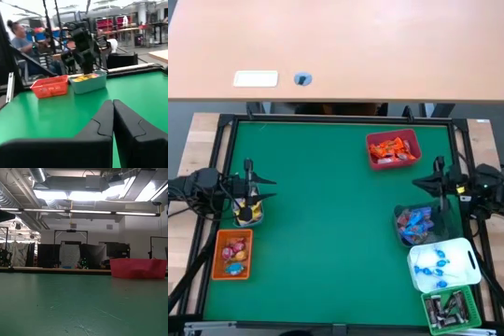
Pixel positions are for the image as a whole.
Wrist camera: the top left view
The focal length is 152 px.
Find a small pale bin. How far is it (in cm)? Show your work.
Pixel: (89, 85)
Edge pixels: (72, 85), (106, 78)
Apparent size = √((106 - 72)² + (85 - 78)²) = 35 px
Physical size ≈ 15.5 cm
Depth = focal length · physical size / apparent size = 152 · 15.5 / 35 = 67.3 cm
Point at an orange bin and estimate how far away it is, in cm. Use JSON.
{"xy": [51, 88], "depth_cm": 68.7}
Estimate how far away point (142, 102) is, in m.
0.504
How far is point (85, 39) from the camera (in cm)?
56.9
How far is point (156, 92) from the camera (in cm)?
56.9
